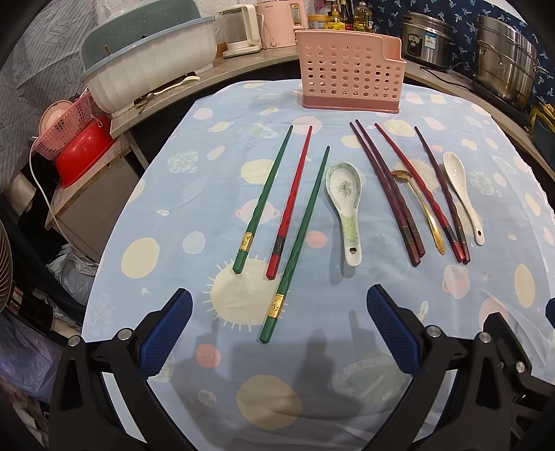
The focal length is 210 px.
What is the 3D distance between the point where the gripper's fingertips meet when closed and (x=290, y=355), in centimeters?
6.2

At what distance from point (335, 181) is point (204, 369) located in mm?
215

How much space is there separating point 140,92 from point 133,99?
27mm

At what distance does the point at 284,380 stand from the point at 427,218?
0.666ft

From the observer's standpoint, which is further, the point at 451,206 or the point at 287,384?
the point at 451,206

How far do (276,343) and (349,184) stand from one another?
0.550 feet

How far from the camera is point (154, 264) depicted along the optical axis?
0.198 m

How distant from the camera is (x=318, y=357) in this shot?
132mm

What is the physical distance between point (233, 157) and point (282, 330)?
225 millimetres

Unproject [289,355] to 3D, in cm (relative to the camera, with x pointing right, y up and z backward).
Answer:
(0.8, -9.6, -13.6)

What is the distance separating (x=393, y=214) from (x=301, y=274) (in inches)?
4.41

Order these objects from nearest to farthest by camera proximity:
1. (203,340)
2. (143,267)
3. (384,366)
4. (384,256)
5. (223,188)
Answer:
(384,366)
(203,340)
(384,256)
(143,267)
(223,188)

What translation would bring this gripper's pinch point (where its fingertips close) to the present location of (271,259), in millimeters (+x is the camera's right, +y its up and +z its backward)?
(-5, 5, -53)

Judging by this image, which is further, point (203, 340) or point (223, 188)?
point (223, 188)

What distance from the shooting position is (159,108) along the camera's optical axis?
14.86 inches

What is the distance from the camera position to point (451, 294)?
13.6 centimetres

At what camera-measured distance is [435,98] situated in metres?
0.337

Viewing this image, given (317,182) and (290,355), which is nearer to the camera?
(290,355)

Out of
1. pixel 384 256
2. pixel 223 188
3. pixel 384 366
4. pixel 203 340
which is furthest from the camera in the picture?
pixel 223 188

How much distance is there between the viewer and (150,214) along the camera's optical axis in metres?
0.240

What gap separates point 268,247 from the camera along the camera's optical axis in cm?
19.4

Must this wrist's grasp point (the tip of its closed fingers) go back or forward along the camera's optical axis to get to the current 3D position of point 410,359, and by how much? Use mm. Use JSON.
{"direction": "back", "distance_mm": 73}

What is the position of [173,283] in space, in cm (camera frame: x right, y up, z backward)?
(-10.1, -5.6, -18.3)

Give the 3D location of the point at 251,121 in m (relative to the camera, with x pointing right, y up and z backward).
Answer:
(-0.045, 0.178, -0.333)

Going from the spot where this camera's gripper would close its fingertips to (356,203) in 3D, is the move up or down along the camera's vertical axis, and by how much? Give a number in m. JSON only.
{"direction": "up", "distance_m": 0.056}

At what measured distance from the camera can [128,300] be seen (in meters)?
0.173

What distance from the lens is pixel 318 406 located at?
10.8 centimetres
